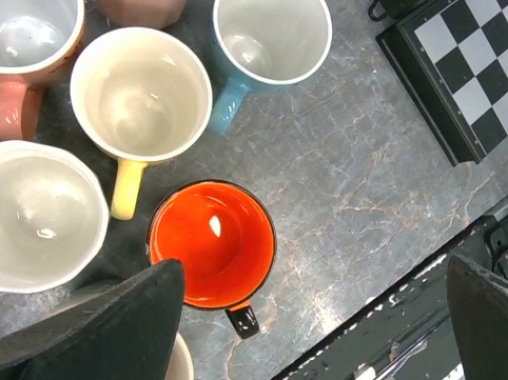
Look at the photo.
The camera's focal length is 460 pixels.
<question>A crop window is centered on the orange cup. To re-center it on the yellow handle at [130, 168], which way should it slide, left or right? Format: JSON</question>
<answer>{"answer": "left"}</answer>
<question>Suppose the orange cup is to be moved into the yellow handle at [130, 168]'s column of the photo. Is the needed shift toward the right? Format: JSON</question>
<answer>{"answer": "no"}</answer>
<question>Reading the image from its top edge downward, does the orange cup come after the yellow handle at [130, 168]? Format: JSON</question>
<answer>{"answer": "yes"}</answer>
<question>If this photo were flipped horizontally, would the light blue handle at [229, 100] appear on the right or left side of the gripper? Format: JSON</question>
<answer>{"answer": "right"}</answer>
